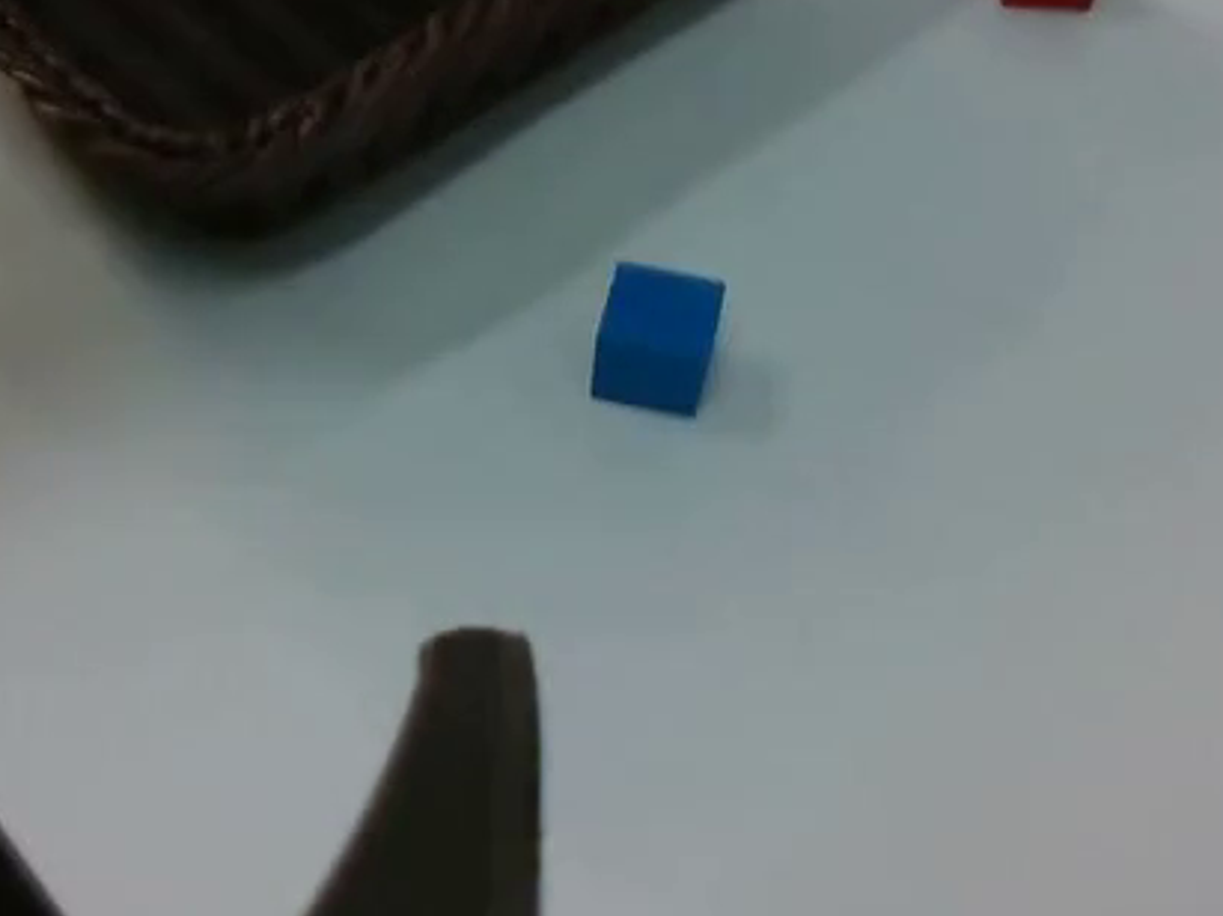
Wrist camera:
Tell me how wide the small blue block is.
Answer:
29 millimeters.
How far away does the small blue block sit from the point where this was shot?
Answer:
461 millimeters.
